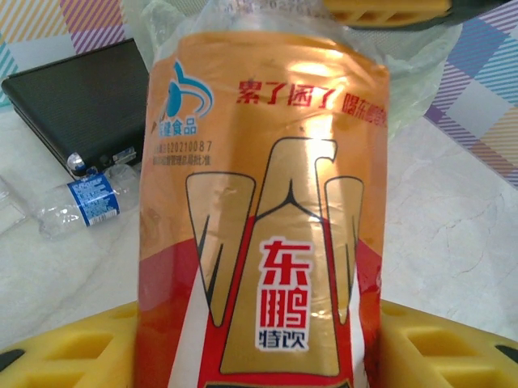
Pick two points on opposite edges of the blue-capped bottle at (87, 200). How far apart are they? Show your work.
Actual size ≈ 5.5 cm
Opposite edges: (80, 180), (96, 223)
Size in pixels = √((96 − 80)² + (223 − 180)²) = 46 px
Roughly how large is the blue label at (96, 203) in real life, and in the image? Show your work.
Actual size ≈ 5.4 cm
Opposite edges: (86, 178), (103, 220)
Size in pixels = √((103 − 86)² + (220 − 178)²) = 45 px
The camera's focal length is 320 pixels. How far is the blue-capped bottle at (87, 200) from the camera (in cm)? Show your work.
Depth = focal length × actual size / size in pixels = 320 × 5.5 / 46 = 38.3 cm
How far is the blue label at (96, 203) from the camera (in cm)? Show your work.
Depth = focal length × actual size / size in pixels = 320 × 5.4 / 45 = 38.4 cm
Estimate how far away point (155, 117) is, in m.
0.07
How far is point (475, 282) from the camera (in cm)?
43.9
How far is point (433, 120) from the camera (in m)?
0.72
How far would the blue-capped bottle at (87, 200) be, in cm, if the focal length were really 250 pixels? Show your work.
Depth = focal length × actual size / size in pixels = 250 × 5.5 / 46 = 29.9 cm
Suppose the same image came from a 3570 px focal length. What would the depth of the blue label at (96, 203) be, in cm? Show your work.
Depth = focal length × actual size / size in pixels = 3570 × 5.4 / 45 = 428.4 cm
